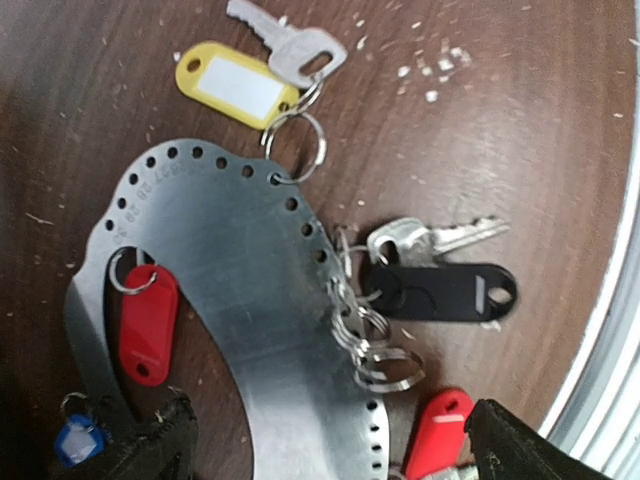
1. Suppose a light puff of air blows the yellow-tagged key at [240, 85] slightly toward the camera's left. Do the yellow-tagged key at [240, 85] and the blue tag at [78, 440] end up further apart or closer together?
closer together
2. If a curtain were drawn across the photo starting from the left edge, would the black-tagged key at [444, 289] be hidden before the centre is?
no
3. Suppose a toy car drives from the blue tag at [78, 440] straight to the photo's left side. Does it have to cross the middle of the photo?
no
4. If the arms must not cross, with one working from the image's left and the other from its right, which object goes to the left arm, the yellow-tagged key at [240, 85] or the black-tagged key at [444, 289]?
the yellow-tagged key
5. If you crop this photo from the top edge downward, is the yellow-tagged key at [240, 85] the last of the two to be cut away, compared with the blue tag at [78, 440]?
no
